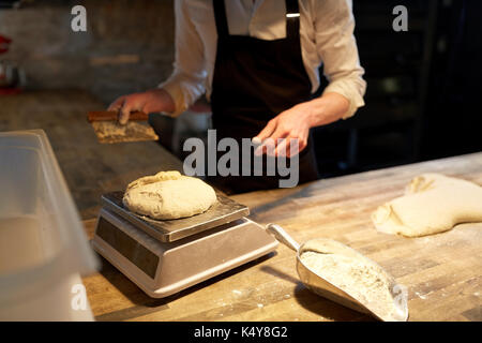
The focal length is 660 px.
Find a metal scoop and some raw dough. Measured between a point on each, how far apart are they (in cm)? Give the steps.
Metal scoop: pixel (335, 289), depth ≈ 109.3 cm
Raw dough: pixel (168, 196), depth ≈ 116.0 cm
Gap across the image ≈ 32.2 cm
Depth gap = 116.0 − 109.3 = 6.7 cm
Total distance = √(gap across the image² + depth gap²) = √(32.2² + 6.7²) = 32.9 cm
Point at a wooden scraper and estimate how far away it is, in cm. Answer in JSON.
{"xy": [120, 131], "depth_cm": 146.5}
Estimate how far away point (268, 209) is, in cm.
148.5
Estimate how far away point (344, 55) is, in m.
1.676
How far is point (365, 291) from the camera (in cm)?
111.8
